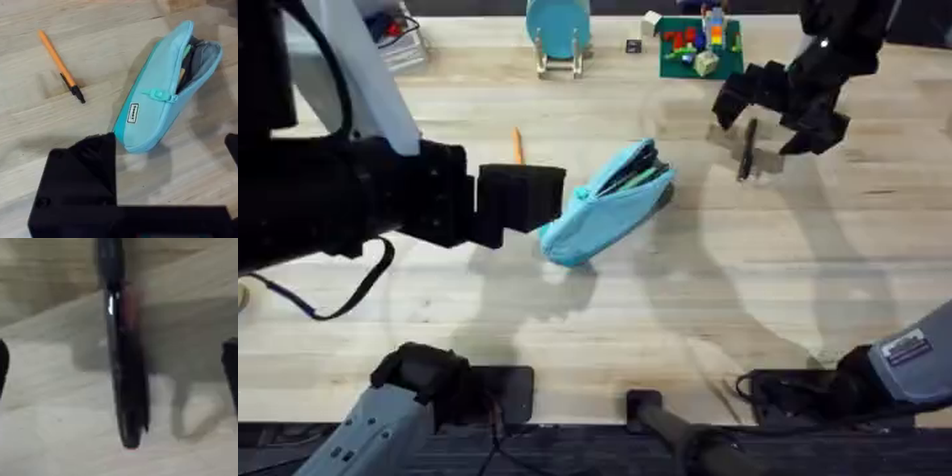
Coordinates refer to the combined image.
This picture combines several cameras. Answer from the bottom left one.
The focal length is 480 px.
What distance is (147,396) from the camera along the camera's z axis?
243 mm

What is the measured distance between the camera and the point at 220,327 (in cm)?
22.4

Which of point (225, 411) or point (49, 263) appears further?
point (225, 411)

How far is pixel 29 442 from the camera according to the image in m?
0.269

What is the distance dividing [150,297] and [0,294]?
0.072 meters

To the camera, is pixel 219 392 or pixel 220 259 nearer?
pixel 220 259

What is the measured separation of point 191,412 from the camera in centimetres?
24.9

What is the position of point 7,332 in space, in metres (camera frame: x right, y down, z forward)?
(-0.056, -0.012, 0.236)

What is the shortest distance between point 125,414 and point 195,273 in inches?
3.10

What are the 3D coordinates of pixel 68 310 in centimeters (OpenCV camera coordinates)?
(-2.4, -2.3, 22.7)

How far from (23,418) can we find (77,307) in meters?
0.074

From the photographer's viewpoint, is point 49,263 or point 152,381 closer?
point 49,263

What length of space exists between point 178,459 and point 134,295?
0.099 m

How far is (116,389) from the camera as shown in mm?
237

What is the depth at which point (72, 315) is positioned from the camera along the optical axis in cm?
22.8

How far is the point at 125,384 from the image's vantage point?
234 mm

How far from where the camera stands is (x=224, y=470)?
0.266 m
